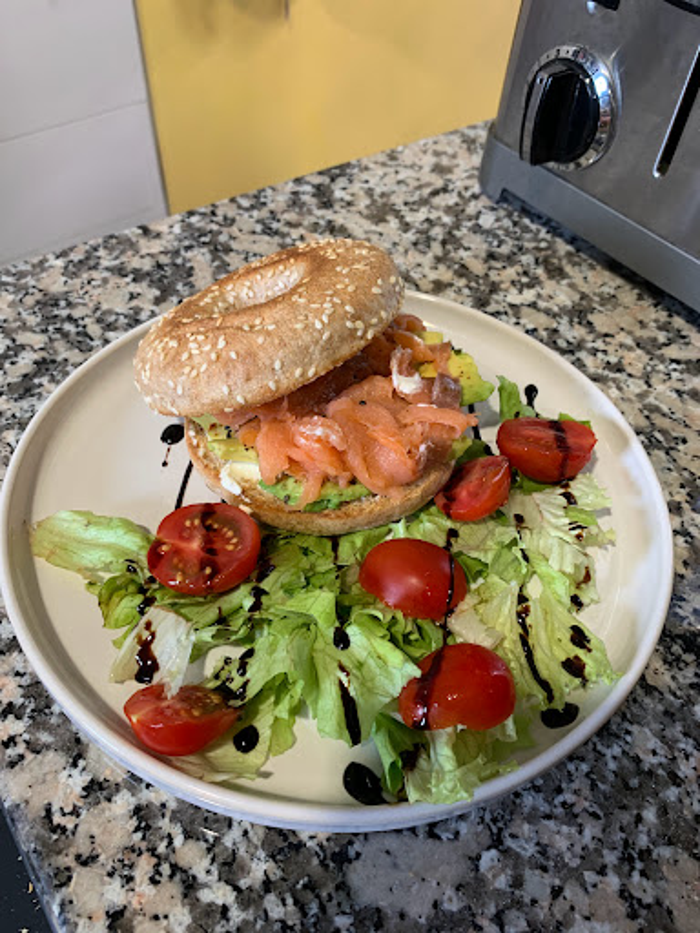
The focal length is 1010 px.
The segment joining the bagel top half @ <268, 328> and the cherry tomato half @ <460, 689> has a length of 14.7 centimeters.
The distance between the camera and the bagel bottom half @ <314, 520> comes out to 38.7 centimeters.
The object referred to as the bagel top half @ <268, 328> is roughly 10.6 centimeters long.
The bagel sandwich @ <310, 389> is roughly 11.2 centimeters across.
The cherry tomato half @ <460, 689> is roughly 3.6 centimeters across.
